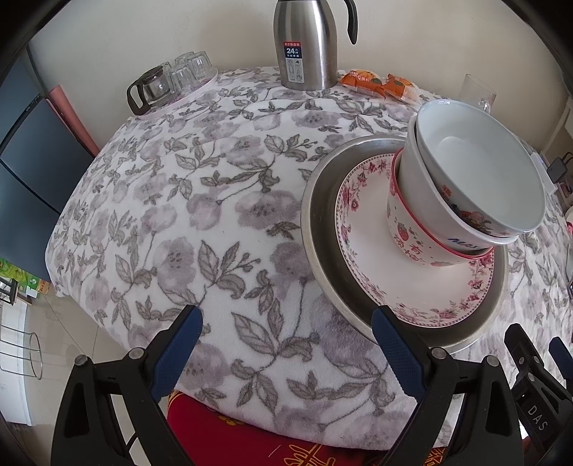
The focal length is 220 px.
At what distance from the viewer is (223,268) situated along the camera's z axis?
234mm

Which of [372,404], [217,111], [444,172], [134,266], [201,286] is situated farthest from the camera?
[217,111]

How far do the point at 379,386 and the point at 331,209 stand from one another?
17.4 cm

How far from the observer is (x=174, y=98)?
418mm

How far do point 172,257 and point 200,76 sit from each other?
50.1 cm

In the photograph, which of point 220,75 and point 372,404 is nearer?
point 372,404

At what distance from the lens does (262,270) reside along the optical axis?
22.8 cm

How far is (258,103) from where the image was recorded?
35.9 centimetres

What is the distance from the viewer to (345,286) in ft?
0.506

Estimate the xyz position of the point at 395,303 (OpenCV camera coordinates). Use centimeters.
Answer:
(9.0, 4.7, 16.1)

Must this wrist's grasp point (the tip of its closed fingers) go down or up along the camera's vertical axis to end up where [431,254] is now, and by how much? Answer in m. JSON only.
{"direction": "up", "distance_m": 0.029}

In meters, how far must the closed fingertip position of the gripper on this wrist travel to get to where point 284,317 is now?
0.083

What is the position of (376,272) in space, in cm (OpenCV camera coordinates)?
(7.9, 2.2, 17.8)

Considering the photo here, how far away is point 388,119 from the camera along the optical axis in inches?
11.99

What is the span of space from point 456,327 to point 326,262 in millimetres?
124

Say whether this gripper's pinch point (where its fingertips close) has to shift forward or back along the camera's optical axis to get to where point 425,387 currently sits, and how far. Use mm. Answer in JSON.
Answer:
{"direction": "back", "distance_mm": 78}

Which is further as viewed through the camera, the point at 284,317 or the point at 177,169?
the point at 177,169

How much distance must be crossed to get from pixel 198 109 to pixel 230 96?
0.077 m

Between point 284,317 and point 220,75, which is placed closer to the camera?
point 284,317

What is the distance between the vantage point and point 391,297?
16.5 centimetres

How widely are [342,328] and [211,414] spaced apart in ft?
0.525

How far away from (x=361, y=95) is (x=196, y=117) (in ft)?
1.126

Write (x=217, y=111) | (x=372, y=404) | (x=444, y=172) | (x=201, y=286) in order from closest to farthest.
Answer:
(x=444, y=172) → (x=372, y=404) → (x=201, y=286) → (x=217, y=111)

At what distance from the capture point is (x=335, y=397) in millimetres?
167

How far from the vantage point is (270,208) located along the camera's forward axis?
0.258 meters

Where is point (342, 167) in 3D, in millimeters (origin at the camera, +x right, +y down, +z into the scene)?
(55, -77, 199)

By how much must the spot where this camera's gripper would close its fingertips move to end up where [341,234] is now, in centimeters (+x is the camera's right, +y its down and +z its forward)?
(4.5, -4.4, 4.3)
